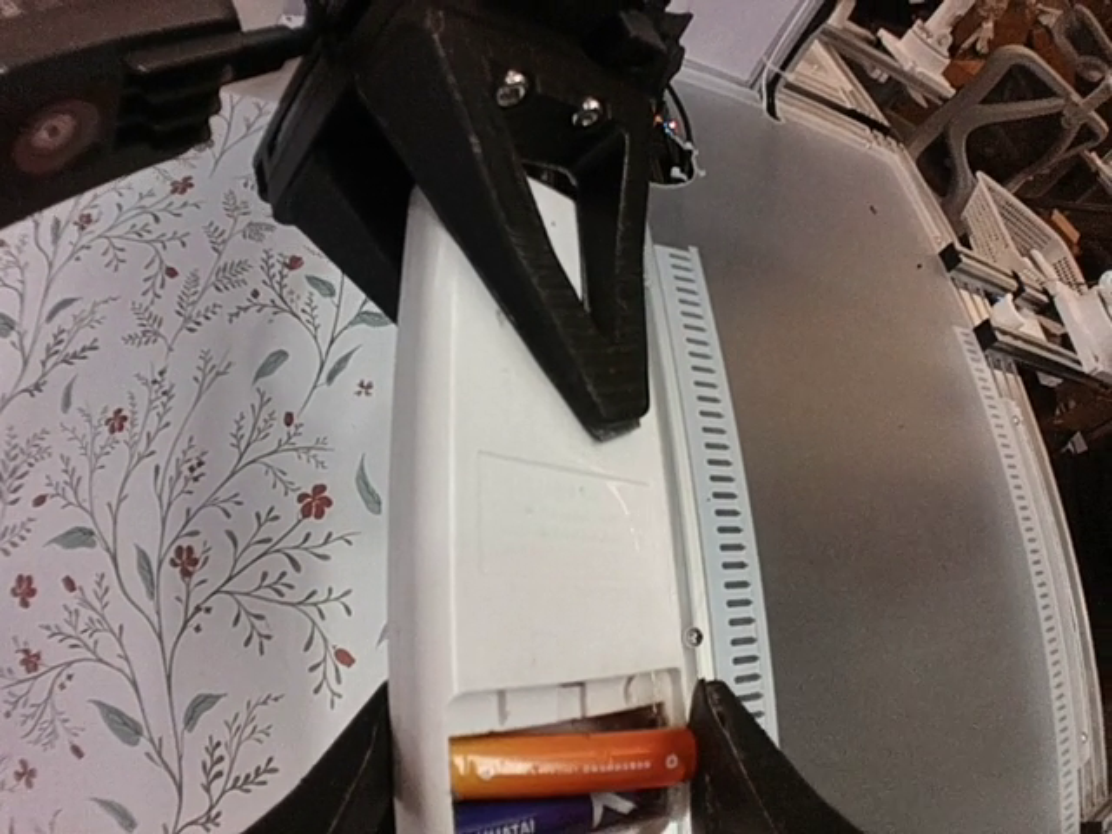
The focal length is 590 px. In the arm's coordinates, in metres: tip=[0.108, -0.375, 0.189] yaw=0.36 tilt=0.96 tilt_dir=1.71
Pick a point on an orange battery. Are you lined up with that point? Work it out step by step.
Orange battery: at (492, 765)
Where the gripper would land if lowered vertically: (553, 714)
Gap right in the image ~ -0.014 m
Gap up in the image ~ -0.006 m
Image right, in the arm's axes = (cos(yaw), sin(yaw)) = (cos(0.36), sin(0.36)) = (0.936, 0.352)
Image up, in the arm's axes = (-sin(yaw), cos(yaw)) = (-0.352, 0.936)
Move = gap right * image right + gap up * image up = -0.014 * (0.936, 0.352) + (-0.006) * (-0.352, 0.936) = (-0.011, -0.011) m
Goal = tip + move = (0.108, -0.375) + (-0.011, -0.011) = (0.097, -0.386) m
Length of the move = sqrt((-0.011)**2 + (-0.011)**2) = 0.016 m
Lined up (within 0.02 m)? 0.016 < 0.02, so yes
